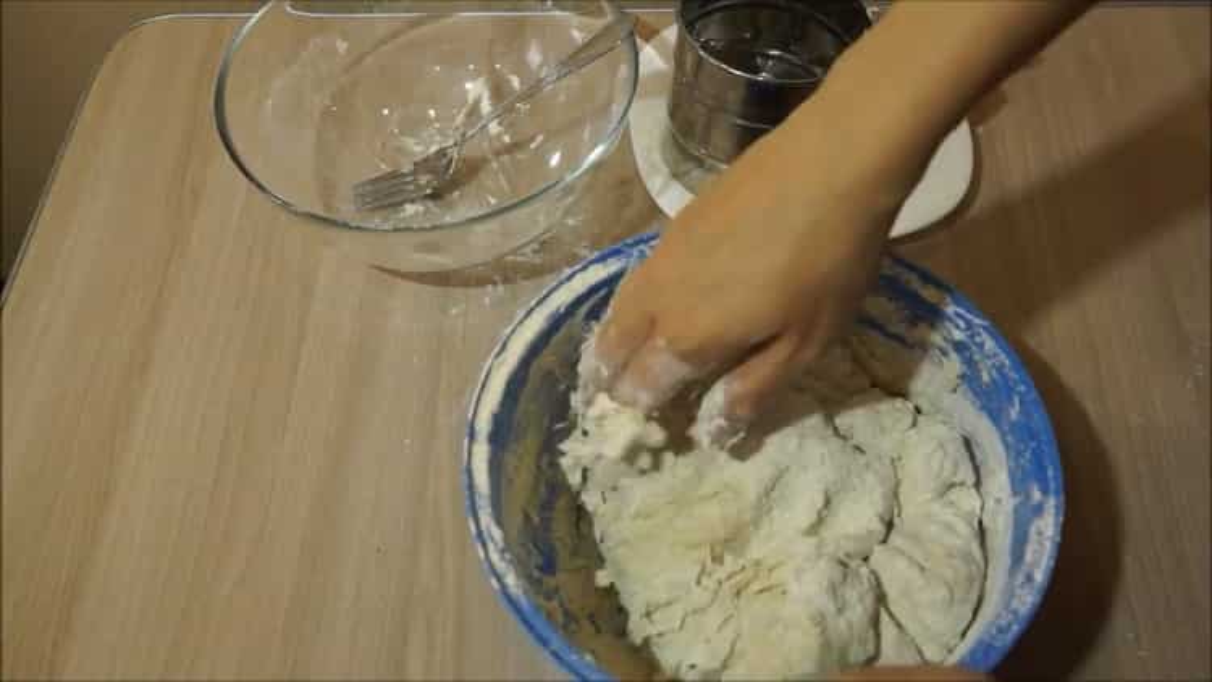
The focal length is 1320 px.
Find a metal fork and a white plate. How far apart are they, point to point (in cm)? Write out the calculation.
Metal fork: pixel (451, 152), depth: about 71.8 cm
White plate: pixel (679, 193), depth: about 70.6 cm
Difference in the image plane: about 12.6 cm
Depth difference = 71.8 - 70.6 = 1.2 cm
Total distance = sqrt(difference in the image plane^2 + depth difference^2) = sqrt(12.6^2 + 1.2^2) = 12.7 cm
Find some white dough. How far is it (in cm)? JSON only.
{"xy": [787, 534], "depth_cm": 58.4}
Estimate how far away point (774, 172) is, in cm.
49.7
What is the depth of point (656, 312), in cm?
51.6
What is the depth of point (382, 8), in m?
0.762
